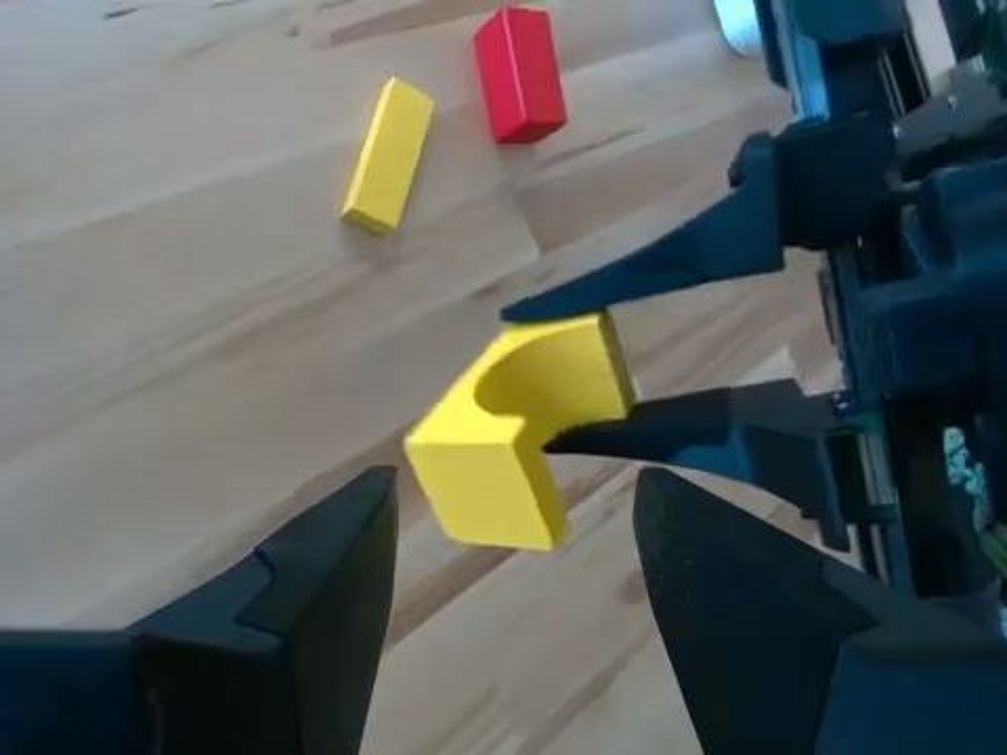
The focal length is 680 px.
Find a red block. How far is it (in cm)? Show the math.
Location: (515, 38)
Edges: (481, 81), (557, 68)
Apparent span = sqrt((557 - 481)^2 + (81 - 68)^2) = 77 px
Physical span: about 4.1 cm
Distance from the camera = focal length * physical span / apparent span = 680 * 4.1 / 77 = 36.2 cm
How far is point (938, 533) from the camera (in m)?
0.163
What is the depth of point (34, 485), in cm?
25.4
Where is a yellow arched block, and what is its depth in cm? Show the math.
Location: (542, 386)
Edges: (445, 532), (615, 337)
Apparent span = sqrt((615 - 445)^2 + (532 - 337)^2) = 259 px
Physical span: about 7.0 cm
Distance from the camera = focal length * physical span / apparent span = 680 * 7.0 / 259 = 18.4 cm
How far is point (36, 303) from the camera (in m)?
0.258
